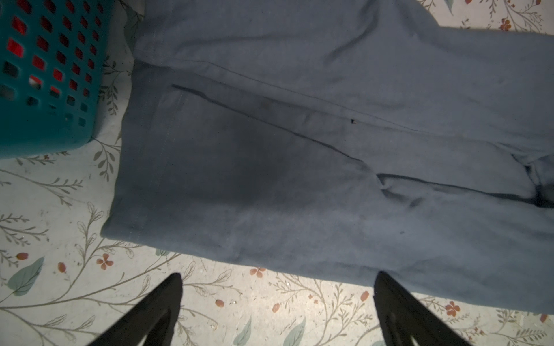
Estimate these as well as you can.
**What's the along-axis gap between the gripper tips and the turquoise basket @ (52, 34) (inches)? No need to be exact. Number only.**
3

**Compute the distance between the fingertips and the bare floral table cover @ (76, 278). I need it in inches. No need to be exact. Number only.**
7

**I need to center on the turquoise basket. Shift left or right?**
left

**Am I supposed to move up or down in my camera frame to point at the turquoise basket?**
up

